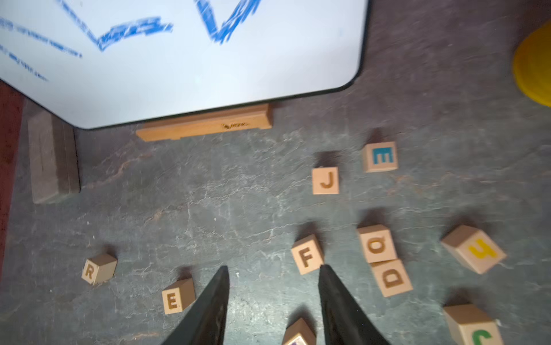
### how far is the wooden stand at (253, 116) off the gripper centerline, left or right?
Options: 0.9 in to the left | 0.9 in to the right
0.9 in to the left

### What's the end-effector-frame vertical offset between the gripper's line and the wooden stand at (253, 116)?
Options: 1.5 in down | 1.5 in up
1.5 in up

### Along the gripper frame's vertical axis, how far is the whiteboard at (110, 61) from where the gripper points?
Options: 3.6 in down | 3.6 in up
3.6 in up

